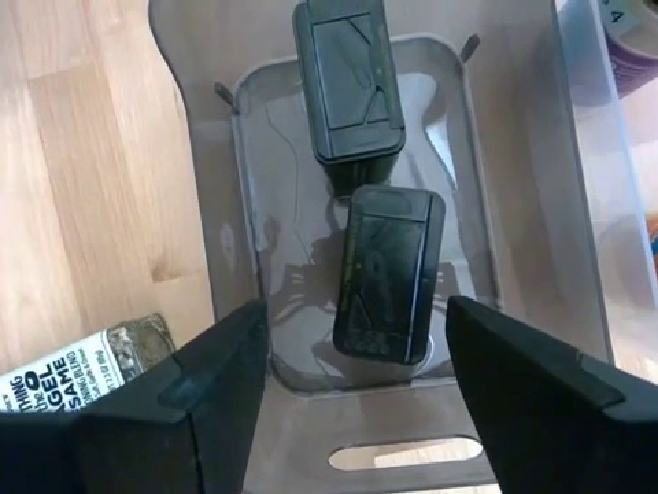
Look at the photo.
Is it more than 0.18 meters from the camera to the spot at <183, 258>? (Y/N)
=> Y.
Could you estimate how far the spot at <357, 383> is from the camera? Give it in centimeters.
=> 23.1
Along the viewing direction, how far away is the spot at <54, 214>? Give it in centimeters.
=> 24.2
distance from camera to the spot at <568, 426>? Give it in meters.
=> 0.064
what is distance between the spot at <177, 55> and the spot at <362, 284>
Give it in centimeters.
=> 17.5
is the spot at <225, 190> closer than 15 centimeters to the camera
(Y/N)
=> N.
